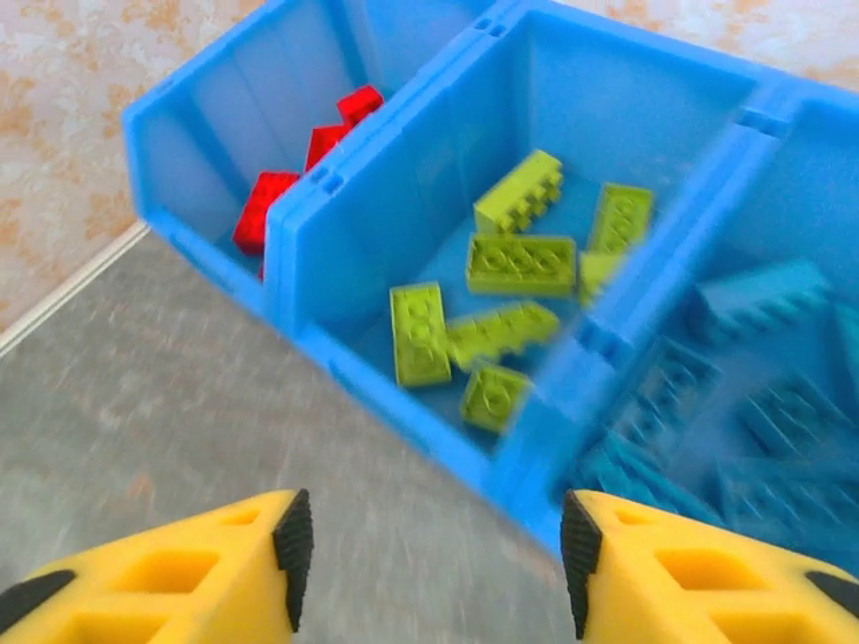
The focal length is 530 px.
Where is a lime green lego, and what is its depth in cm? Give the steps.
Location: (520, 197)
Edge pixels: (483, 231), (560, 163)
Span in the image = √((560 − 483)² + (231 − 163)²) = 103 px
Actual span ≈ 6.9 cm
Depth = focal length × actual span / span in the image = 530 × 6.9 / 103 = 35.5 cm
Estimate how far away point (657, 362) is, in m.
0.282
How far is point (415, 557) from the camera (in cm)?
27.6
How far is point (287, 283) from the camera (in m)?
0.266
